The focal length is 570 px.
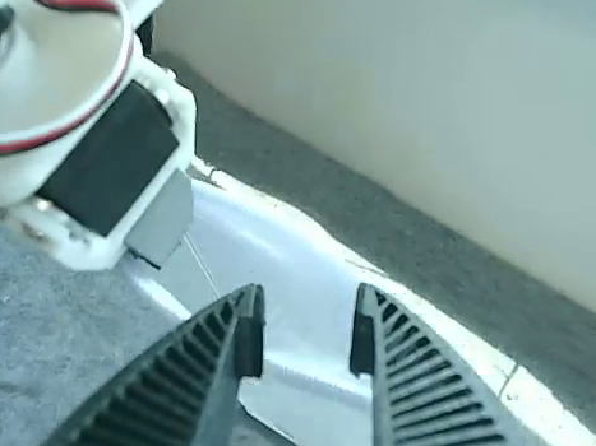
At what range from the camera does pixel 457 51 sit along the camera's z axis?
0.46 meters

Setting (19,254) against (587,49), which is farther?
(19,254)

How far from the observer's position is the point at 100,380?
360 mm

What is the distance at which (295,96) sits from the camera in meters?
0.61

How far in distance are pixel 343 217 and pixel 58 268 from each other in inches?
9.50

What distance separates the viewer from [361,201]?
0.55 meters

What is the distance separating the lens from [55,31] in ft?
0.41

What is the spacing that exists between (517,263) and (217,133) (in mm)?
329

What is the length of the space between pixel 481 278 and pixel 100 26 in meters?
0.42

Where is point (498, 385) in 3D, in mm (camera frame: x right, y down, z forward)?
(136, 110, 396)

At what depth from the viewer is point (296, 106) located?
24.34 inches

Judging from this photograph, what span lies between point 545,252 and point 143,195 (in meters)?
0.41

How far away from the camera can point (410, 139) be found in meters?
0.53

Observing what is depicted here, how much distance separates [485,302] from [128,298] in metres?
0.27

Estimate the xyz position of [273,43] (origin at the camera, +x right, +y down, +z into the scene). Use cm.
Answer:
(-2.6, -19.2, 60.6)

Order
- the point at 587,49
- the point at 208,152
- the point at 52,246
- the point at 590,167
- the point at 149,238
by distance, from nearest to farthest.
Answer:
1. the point at 52,246
2. the point at 149,238
3. the point at 587,49
4. the point at 590,167
5. the point at 208,152

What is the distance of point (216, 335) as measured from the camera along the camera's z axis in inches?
4.34

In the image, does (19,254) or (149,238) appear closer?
(149,238)

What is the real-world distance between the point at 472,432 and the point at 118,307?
1.168ft

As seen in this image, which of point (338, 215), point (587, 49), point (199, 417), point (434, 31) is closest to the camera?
point (199, 417)

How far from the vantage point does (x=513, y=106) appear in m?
0.44

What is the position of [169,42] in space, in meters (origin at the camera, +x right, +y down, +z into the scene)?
(-0.168, -0.235, 0.742)

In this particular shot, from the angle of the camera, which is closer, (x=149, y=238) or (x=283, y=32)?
(x=149, y=238)
